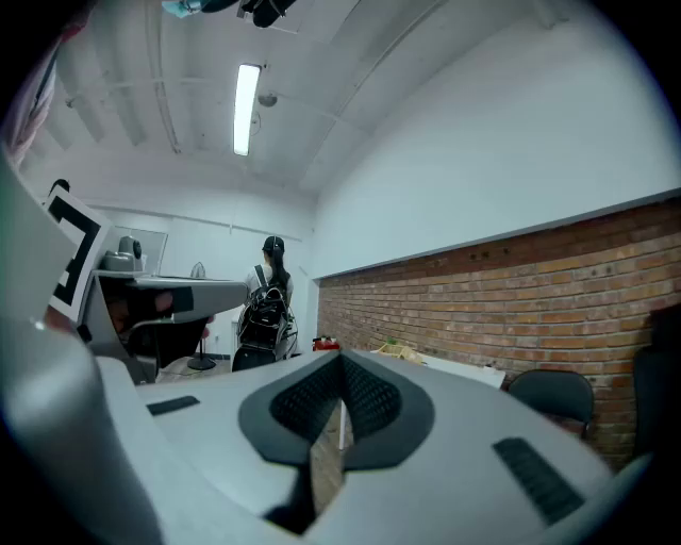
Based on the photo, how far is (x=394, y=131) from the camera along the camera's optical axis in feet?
4.061

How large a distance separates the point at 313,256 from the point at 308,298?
720mm

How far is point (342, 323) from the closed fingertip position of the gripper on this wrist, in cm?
188.5

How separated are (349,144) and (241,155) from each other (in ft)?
5.522

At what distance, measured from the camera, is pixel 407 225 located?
41.97 inches

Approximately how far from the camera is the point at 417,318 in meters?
1.040

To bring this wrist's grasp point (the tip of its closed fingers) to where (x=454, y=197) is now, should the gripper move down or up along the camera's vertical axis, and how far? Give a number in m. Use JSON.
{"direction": "up", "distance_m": 0.466}

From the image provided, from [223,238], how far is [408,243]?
255.0cm

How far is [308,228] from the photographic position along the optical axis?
9.311 ft

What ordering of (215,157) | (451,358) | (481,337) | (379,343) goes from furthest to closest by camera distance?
1. (215,157)
2. (379,343)
3. (451,358)
4. (481,337)

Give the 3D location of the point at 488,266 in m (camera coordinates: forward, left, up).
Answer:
(0.682, -0.795, 0.017)

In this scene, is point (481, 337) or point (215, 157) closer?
point (481, 337)

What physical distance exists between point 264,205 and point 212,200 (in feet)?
2.896

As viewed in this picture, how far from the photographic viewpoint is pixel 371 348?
1.381 metres

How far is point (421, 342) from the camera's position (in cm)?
96.9

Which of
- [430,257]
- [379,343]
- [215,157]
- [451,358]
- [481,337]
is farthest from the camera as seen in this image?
[215,157]

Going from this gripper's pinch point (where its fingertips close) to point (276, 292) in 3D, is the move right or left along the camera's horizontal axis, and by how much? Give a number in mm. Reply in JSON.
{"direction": "left", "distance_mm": 440}

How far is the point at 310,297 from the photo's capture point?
8.533 ft

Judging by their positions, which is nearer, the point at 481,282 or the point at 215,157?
the point at 481,282

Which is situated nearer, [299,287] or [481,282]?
[481,282]

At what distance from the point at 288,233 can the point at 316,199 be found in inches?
36.41

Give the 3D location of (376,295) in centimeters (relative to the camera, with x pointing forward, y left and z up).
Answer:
(145.7, -32.6, -23.7)

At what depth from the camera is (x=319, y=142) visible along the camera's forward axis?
179.0cm

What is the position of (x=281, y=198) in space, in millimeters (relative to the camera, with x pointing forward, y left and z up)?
(2651, 1070, 1284)

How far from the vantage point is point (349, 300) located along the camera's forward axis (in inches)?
72.15

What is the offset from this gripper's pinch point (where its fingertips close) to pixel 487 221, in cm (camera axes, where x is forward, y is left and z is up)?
(49.5, -72.1, 28.6)

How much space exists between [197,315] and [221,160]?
327.3 centimetres
